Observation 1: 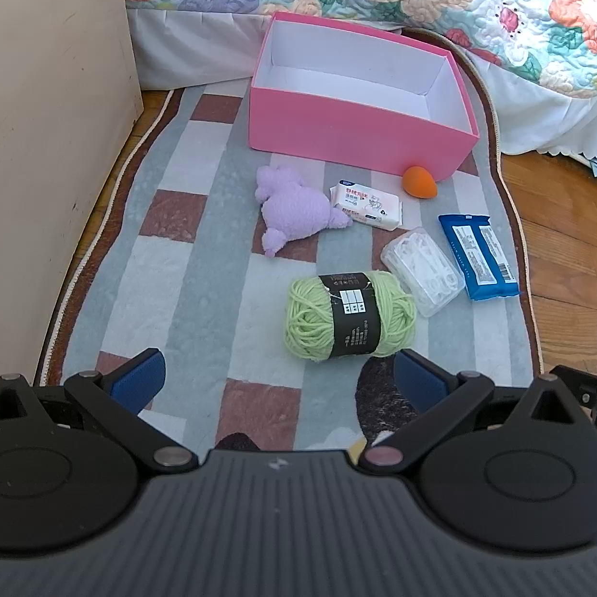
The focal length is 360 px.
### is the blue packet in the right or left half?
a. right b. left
a. right

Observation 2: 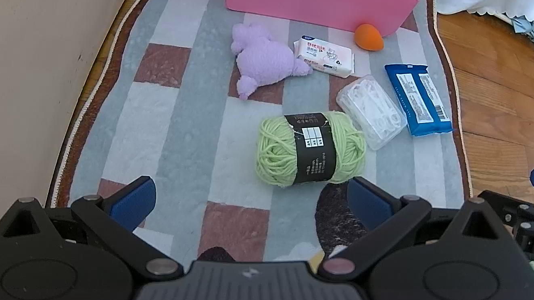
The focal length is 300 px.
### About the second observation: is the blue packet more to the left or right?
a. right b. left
a. right

